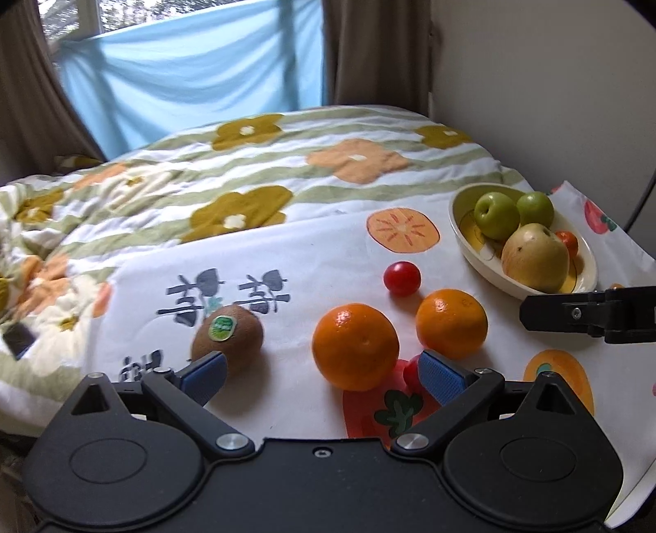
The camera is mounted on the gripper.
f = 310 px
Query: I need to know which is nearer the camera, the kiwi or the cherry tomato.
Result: The kiwi.
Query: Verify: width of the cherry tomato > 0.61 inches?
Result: Yes.
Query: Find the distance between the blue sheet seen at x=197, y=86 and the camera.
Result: 45.8 inches.
